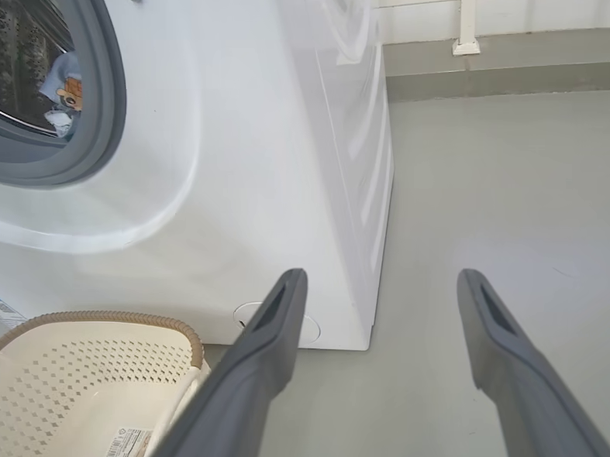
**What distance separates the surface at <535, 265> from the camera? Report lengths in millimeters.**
533

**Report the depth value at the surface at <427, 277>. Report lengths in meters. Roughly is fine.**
0.58

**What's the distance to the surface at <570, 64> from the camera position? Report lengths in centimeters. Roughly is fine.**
80

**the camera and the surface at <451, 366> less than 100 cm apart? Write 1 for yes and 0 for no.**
1

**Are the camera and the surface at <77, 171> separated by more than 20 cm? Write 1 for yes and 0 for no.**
1

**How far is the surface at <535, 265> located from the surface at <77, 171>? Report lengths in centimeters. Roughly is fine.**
59

